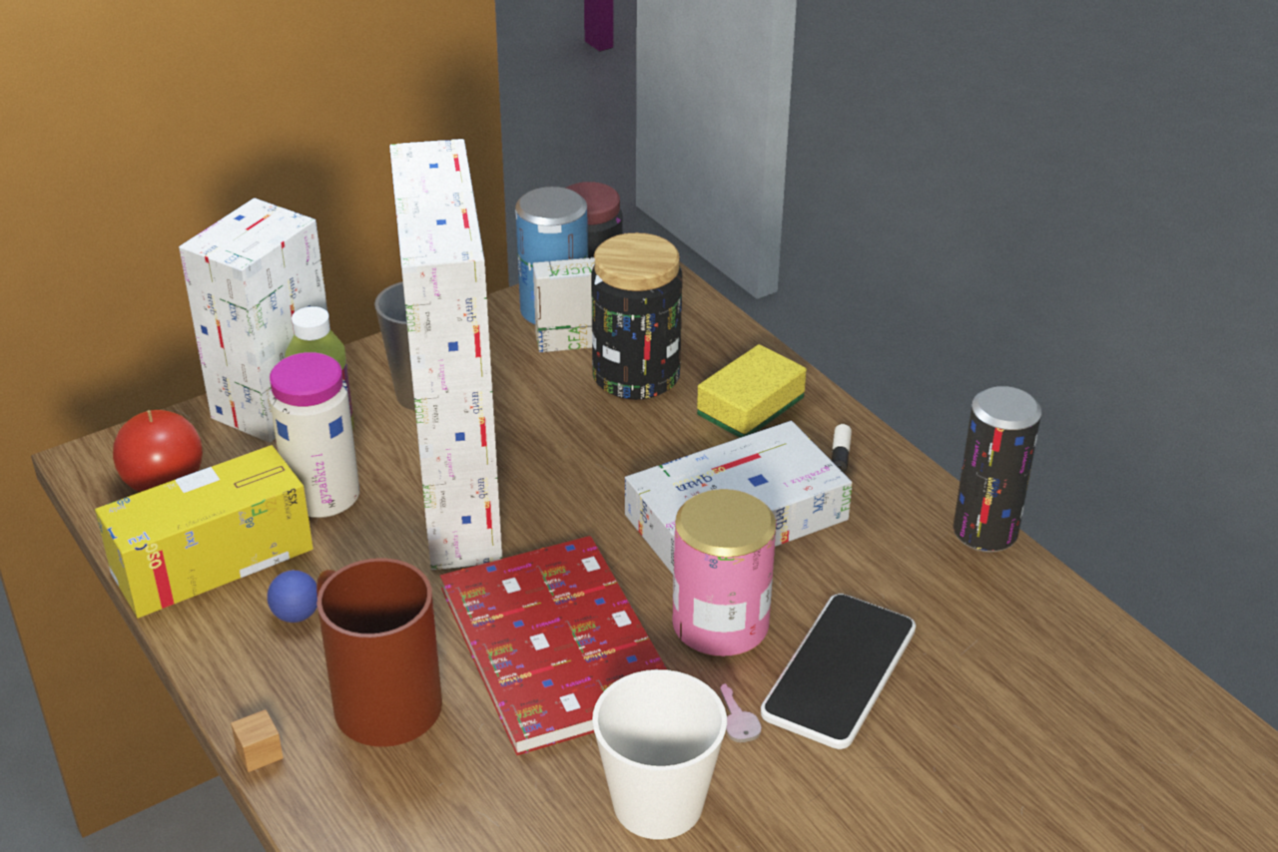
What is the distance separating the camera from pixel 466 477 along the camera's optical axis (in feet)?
4.303

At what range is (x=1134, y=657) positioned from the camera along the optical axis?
129.2cm

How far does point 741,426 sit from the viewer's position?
1.490 metres

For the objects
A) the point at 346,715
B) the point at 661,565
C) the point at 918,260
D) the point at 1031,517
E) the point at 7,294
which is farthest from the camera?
the point at 918,260

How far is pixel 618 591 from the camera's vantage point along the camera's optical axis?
4.349 feet

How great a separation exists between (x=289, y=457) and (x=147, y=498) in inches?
4.52

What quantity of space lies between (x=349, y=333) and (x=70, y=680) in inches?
21.30

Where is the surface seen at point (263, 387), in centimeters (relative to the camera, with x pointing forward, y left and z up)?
(145.6, 32.0, 3.3)

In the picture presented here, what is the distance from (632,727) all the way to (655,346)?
431 millimetres

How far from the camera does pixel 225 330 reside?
4.714 ft

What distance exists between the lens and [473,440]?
1.291m

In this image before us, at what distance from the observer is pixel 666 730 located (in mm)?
1183

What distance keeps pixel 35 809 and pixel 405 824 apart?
4.183 feet

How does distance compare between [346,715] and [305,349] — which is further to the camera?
[305,349]

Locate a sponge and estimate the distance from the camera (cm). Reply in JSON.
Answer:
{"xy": [751, 391], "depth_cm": 149.8}

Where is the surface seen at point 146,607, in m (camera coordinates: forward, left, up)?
(1.318, 0.380, -0.140)

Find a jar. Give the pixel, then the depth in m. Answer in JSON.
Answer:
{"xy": [316, 430], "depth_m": 1.352}

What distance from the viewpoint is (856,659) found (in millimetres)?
1277

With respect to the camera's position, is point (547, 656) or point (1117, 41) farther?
point (1117, 41)
